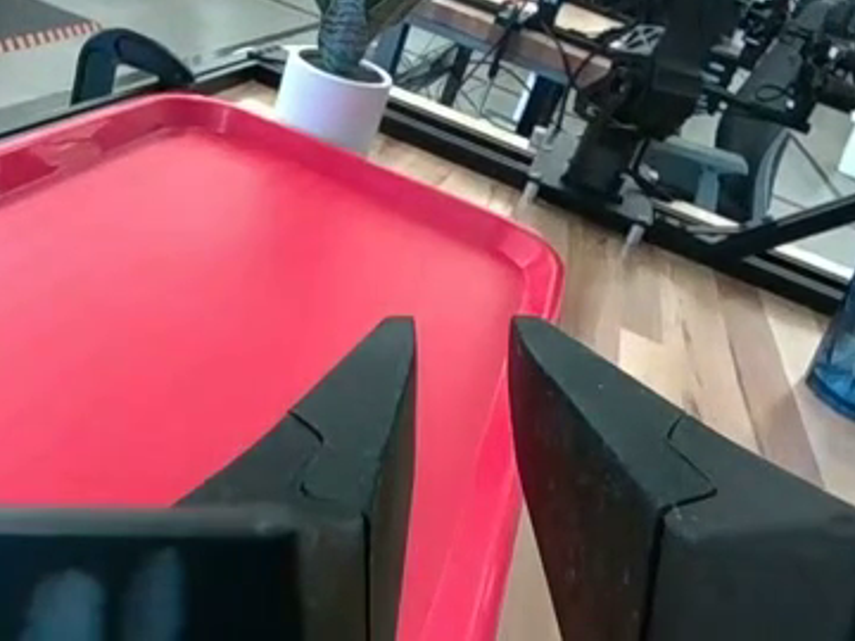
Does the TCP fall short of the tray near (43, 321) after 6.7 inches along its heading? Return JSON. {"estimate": true}
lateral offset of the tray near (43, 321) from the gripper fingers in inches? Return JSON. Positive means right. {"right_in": -7.2}
